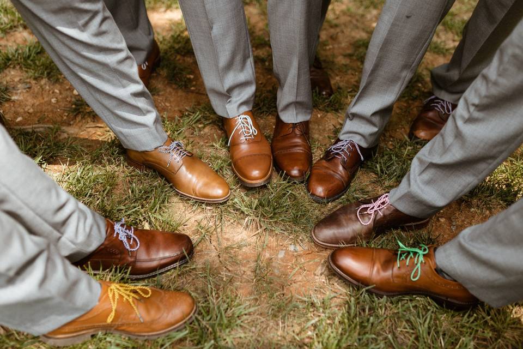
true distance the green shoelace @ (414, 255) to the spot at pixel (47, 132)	90.5 centimetres
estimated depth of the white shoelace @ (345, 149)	102.7 centimetres
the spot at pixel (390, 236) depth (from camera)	96.7 centimetres
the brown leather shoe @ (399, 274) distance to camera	85.5 centimetres
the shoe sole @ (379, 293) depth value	87.0 centimetres
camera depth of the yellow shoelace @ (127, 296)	78.5 centimetres
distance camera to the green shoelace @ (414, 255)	86.2 centimetres
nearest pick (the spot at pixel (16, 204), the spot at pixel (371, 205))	the spot at pixel (16, 204)
